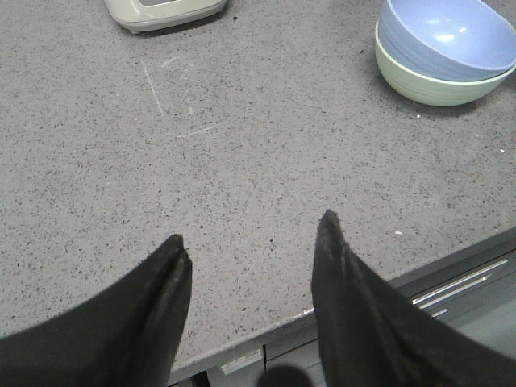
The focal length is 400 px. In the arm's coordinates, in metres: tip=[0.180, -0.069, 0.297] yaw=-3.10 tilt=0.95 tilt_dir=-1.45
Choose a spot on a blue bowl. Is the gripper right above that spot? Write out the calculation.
Blue bowl: pixel (457, 40)
Spot straight below the gripper: (274, 378)
Gap right in the image: about 0.191 m
Gap up in the image: about 0.315 m
Image right, in the arm's axes = (cos(yaw), sin(yaw)) = (cos(-3.10), sin(-3.10)) = (-0.999, -0.042)
Image up, in the arm's axes = (-sin(yaw), cos(yaw)) = (0.042, -0.999)
Move = gap right * image right + gap up * image up = 0.191 * (-0.999, -0.042) + 0.315 * (0.042, -0.999) = (-0.178, -0.323) m
Target = tip + move = (0.180, -0.069) + (-0.178, -0.323) = (0.002, -0.392) m
Distance to move = sqrt((-0.178)^2 + (-0.323)^2) = 0.369 m
Lined up (within 0.02 m)? 0.369 >= 0.02, so no
